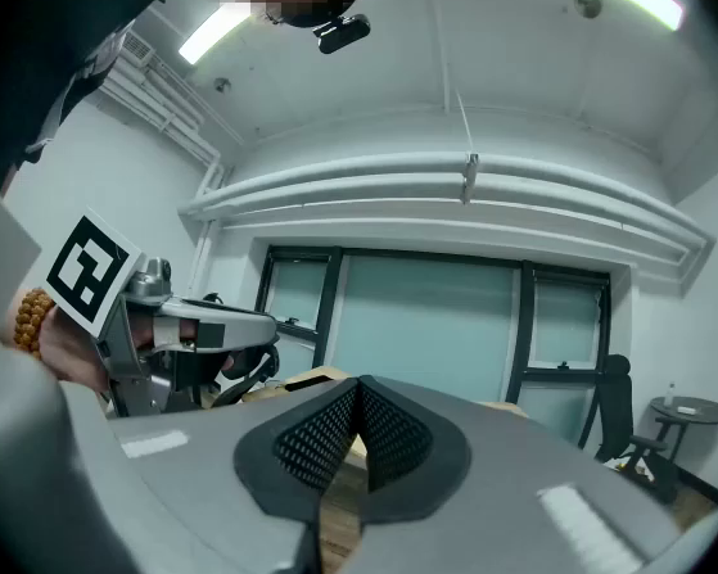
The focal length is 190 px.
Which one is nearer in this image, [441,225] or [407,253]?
[441,225]

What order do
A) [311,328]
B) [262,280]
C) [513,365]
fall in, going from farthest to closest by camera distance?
[262,280], [311,328], [513,365]

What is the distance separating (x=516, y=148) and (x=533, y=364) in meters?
1.826

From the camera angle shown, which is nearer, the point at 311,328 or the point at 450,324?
the point at 450,324

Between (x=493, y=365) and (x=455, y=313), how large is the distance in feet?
1.722

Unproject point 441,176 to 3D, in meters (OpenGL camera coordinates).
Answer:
(0.479, 0.644, -0.990)

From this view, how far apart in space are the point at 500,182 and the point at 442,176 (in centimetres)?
35.1

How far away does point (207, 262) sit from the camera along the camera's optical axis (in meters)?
2.003

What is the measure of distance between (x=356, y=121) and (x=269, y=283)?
2115 mm

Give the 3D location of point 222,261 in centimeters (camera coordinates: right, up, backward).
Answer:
(-162.6, 30.4, -203.0)

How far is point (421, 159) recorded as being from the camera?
2.985 ft

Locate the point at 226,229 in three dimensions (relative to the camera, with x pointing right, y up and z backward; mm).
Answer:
(-1693, 738, -2147)

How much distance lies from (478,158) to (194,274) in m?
2.875

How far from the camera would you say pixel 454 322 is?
1476 mm

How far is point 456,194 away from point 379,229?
62.5 cm

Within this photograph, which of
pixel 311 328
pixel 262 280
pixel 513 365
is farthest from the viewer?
pixel 262 280

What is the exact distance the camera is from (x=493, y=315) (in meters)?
1.382

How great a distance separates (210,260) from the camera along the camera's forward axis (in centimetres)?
204.0

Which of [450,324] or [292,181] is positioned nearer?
[292,181]

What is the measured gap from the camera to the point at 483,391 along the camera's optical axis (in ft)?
4.208

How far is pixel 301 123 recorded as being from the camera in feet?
6.548

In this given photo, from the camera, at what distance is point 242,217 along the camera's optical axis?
1777 millimetres

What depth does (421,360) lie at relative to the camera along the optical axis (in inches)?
58.81
